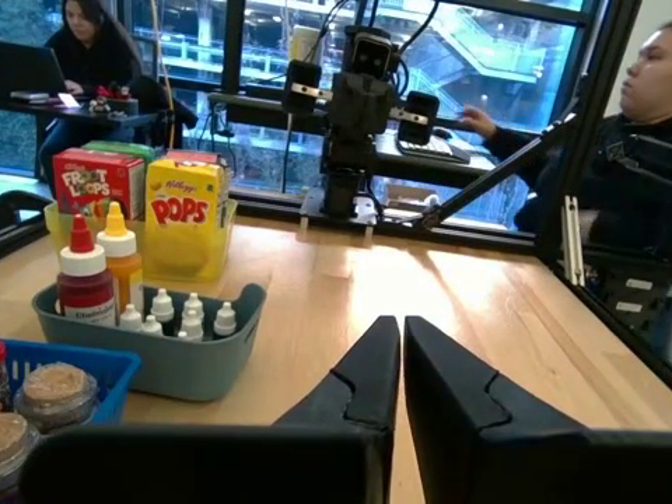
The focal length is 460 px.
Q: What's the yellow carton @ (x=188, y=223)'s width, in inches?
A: 3.4 in
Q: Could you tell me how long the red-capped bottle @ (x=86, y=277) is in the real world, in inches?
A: 3.0 in
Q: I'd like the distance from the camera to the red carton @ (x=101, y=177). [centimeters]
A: 45.8 cm
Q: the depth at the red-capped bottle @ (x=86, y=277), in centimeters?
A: 31.4 cm
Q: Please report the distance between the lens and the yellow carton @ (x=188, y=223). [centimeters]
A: 49.0 cm
